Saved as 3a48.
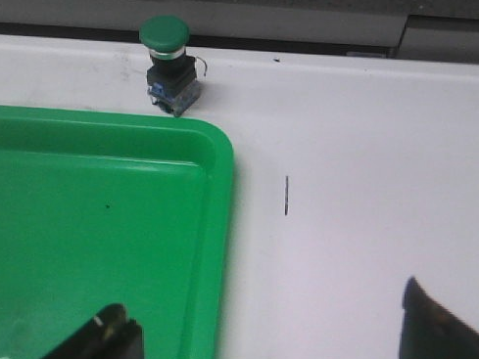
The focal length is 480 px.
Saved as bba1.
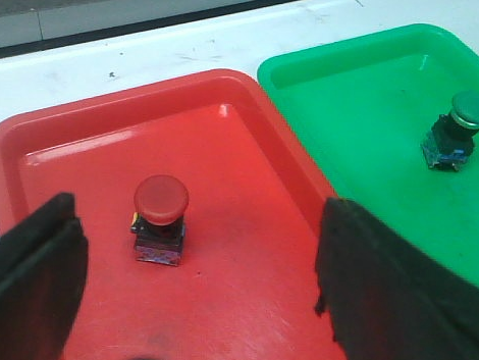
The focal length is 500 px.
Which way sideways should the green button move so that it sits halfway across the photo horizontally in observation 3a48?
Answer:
right
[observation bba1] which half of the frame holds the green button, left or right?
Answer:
right
